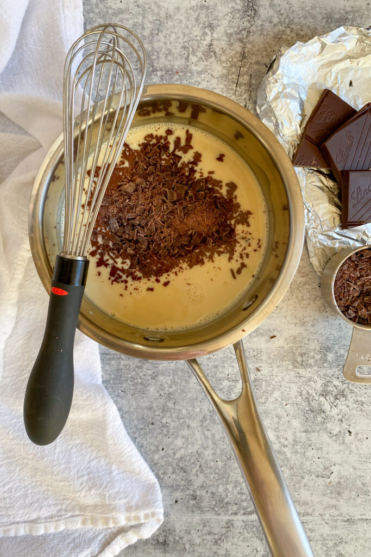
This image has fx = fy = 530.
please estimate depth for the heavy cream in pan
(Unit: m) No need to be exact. Approximately 0.35 metres.
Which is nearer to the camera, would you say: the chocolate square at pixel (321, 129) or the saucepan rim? The saucepan rim.
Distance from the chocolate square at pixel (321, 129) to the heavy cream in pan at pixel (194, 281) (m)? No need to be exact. Approximately 0.14 metres.
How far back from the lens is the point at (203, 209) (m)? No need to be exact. Approximately 0.35 metres.
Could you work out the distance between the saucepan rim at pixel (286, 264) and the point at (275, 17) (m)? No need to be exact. Approximately 0.20 metres.
